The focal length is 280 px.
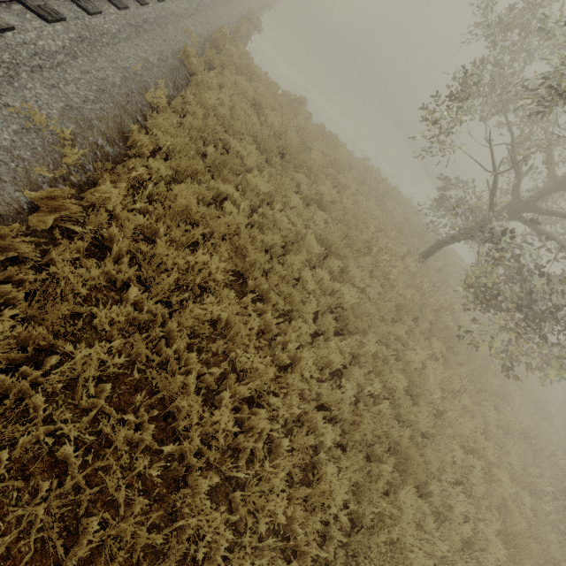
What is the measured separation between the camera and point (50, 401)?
9.52ft

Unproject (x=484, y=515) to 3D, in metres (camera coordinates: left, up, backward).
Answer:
(-4.22, -4.87, -5.94)

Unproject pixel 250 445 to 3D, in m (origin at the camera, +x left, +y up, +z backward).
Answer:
(0.42, -2.11, -3.68)

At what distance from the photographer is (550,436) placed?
10.8 m

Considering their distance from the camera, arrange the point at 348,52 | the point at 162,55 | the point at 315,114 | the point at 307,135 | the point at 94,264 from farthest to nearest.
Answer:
the point at 348,52
the point at 315,114
the point at 307,135
the point at 162,55
the point at 94,264

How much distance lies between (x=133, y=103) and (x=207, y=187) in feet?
6.76

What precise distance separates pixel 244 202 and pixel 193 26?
8.39 metres

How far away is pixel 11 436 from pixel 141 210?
3507 mm

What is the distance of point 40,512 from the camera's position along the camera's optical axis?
2.37 m

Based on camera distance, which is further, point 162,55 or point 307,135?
point 307,135

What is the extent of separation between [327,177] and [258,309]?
786cm

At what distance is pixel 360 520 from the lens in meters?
4.23

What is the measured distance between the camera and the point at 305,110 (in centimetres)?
1342

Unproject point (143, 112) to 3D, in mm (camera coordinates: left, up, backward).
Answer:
(2917, 3565, -5926)

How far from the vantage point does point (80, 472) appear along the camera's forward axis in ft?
9.07

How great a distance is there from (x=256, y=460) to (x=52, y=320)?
9.28ft

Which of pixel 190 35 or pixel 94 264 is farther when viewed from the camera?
pixel 190 35

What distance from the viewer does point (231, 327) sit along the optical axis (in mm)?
4590

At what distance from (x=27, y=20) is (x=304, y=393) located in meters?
7.66

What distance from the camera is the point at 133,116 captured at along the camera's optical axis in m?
5.60

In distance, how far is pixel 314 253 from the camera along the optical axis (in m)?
7.34

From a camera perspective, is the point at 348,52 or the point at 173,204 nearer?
the point at 173,204

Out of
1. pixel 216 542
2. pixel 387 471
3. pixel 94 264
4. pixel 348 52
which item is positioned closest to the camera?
pixel 216 542
